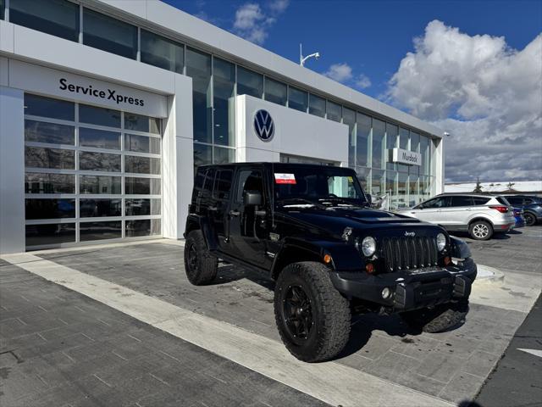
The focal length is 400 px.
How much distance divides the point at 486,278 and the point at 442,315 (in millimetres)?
3074

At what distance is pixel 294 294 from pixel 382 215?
140 centimetres

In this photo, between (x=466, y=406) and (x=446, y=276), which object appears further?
(x=446, y=276)

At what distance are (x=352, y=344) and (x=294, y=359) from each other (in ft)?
2.46

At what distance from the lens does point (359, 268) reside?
351cm

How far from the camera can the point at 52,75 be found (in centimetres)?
977

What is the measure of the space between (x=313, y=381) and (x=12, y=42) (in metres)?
9.60

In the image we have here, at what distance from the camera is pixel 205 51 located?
44.5ft

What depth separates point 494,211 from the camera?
13266 mm

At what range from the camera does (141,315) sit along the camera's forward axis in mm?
4969

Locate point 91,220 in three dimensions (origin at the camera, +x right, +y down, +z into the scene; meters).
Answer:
(-4.95, 0.46, 10.95)

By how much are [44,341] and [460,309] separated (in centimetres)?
434

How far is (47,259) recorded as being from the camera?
8.63 m

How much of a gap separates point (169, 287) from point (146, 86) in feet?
23.4

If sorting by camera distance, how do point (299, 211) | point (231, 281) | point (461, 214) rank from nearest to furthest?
point (299, 211) → point (231, 281) → point (461, 214)

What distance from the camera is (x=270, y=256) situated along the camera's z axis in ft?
14.8

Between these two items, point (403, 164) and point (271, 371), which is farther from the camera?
point (403, 164)

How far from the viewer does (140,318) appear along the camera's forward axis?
487 centimetres

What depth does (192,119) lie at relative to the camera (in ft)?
41.7

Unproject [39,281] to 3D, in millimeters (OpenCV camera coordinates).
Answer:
(-3918, 1311, 6699)

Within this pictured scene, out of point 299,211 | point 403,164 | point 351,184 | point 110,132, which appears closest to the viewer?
point 299,211

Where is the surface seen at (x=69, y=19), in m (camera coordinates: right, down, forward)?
(-5.17, -4.74, 10.19)

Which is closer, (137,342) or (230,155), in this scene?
(137,342)
